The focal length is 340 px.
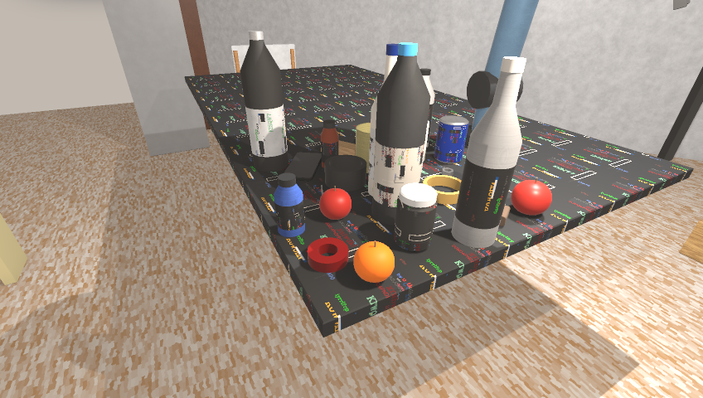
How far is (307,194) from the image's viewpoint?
2.423ft

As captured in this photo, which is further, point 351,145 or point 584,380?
point 584,380

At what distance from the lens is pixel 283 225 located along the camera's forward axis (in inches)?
23.29

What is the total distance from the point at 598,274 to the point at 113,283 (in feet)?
7.36

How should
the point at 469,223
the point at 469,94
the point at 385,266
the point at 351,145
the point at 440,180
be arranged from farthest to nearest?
the point at 469,94 > the point at 351,145 > the point at 440,180 > the point at 469,223 > the point at 385,266

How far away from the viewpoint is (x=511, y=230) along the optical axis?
629 millimetres

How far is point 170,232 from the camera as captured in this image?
184.1 centimetres

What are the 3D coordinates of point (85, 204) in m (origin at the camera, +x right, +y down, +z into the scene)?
(-1.653, 0.034, 2.087)

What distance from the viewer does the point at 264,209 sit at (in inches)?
26.90

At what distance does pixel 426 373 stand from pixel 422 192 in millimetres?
878

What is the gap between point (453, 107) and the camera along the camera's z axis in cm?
138.2

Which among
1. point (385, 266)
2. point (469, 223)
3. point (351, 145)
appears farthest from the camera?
point (351, 145)

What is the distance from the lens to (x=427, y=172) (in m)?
0.84

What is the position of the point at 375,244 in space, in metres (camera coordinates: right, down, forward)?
(0.036, 0.067, 0.496)

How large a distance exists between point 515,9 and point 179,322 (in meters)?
1.52

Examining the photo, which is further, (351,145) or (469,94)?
(469,94)

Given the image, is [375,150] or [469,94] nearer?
[375,150]

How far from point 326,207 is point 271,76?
0.33 metres

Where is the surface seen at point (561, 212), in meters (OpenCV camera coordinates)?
(0.428, 0.028, 0.684)

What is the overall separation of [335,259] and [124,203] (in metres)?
2.11

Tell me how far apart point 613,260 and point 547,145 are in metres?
1.08

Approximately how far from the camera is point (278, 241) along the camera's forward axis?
59.1cm

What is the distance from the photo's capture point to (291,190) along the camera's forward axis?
0.57 m
